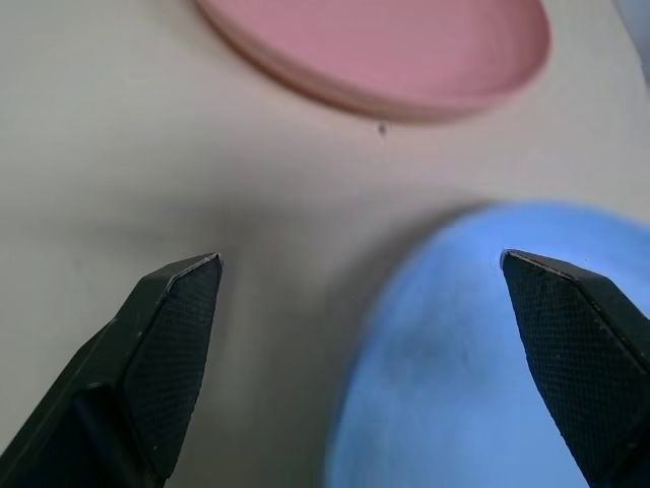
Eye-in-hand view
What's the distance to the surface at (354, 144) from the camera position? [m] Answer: Close to 0.158 metres.
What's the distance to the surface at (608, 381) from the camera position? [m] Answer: Close to 0.065 metres.
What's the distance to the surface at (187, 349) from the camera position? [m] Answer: Close to 0.078 metres.
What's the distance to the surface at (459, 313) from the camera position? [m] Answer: Close to 0.125 metres.
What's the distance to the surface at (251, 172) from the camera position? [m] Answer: Close to 0.140 metres.
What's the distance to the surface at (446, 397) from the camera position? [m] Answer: Close to 0.113 metres.
